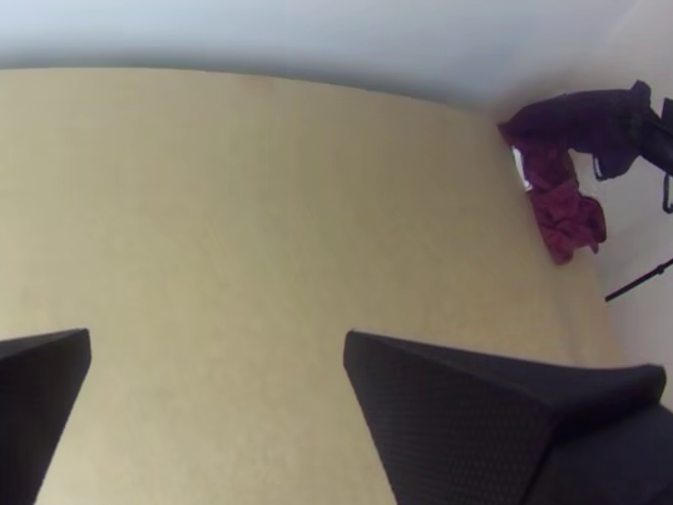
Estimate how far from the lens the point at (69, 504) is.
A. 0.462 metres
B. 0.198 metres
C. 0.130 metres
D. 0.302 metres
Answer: B
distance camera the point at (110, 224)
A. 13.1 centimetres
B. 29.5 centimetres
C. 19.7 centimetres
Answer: B
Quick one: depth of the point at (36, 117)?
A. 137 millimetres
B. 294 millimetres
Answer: B
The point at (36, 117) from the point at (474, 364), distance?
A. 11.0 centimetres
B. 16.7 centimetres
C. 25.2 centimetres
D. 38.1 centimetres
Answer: D
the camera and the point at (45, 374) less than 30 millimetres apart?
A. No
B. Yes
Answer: A
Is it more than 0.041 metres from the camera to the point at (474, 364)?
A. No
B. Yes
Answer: B
